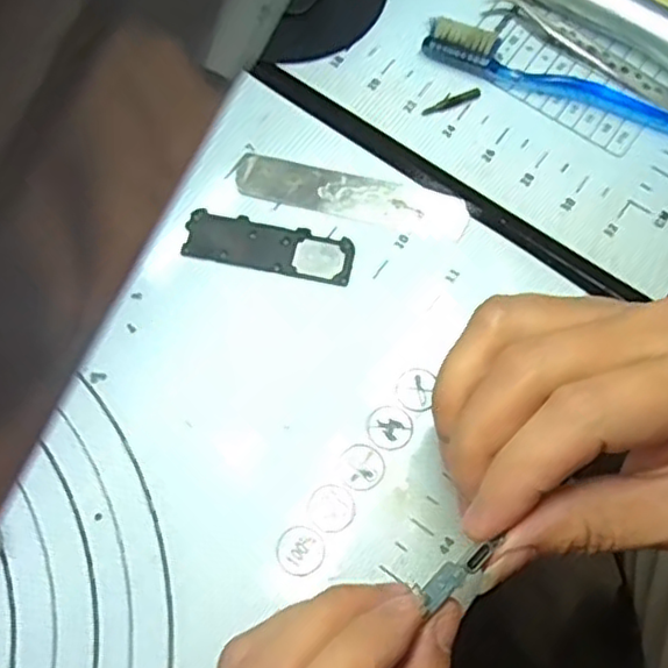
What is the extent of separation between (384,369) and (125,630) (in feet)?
0.42

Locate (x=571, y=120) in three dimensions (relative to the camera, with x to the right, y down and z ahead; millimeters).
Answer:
(103, -92, 320)

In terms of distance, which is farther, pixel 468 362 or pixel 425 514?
pixel 425 514

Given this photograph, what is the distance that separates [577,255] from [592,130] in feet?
0.20

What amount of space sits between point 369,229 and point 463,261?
0.04 m

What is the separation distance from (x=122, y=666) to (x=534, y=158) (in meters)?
0.25

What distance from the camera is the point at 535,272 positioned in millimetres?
297

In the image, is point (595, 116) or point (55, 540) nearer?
point (55, 540)

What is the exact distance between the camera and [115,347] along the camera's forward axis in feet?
0.94

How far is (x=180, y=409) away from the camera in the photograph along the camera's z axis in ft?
0.92

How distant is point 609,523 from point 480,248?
0.12 m

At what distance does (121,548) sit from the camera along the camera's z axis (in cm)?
26.6

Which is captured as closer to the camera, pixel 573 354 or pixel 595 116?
pixel 573 354

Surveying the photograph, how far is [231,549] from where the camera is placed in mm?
265

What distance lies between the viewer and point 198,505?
270 mm

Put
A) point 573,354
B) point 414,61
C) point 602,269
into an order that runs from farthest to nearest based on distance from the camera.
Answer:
point 414,61 > point 602,269 > point 573,354

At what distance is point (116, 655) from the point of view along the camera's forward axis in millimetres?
254

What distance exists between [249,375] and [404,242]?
8.2cm

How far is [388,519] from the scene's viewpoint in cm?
26.7

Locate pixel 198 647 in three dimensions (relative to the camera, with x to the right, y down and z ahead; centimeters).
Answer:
(-4.6, 10.6, 25.5)

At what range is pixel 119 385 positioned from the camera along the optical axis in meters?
0.28

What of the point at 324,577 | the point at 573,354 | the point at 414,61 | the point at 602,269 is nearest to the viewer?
the point at 573,354

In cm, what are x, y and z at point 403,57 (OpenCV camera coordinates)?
(3.1, -12.2, 32.9)
